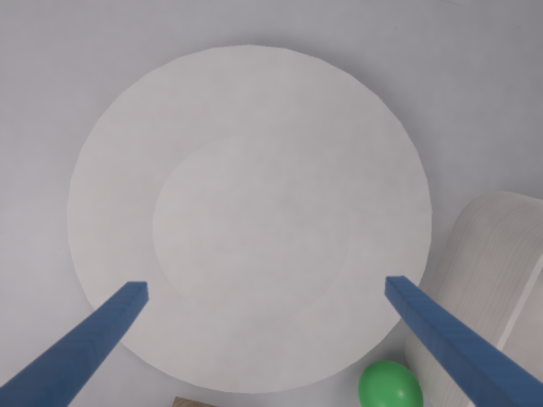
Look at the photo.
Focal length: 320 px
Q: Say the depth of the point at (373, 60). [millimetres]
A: 194 millimeters.
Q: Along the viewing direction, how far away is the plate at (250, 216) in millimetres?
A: 210 millimeters.
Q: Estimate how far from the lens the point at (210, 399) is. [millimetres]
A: 247 millimeters.
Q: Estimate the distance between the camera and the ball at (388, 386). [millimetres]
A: 208 millimeters.
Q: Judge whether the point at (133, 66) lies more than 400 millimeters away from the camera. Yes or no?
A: No.
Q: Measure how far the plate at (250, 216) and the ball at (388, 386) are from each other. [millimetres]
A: 142 millimeters.
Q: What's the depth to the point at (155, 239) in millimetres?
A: 213 millimeters.
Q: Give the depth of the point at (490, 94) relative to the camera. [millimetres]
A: 200 millimeters.
